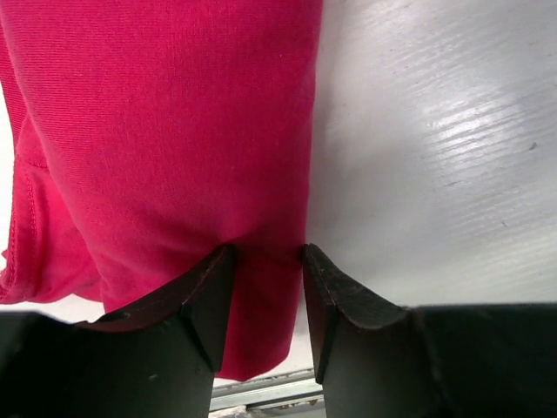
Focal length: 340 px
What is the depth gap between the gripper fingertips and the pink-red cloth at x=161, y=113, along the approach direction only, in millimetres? Approx. 12mm.
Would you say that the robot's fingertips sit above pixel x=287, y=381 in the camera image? Yes.
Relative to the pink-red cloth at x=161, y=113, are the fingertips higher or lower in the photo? Lower.
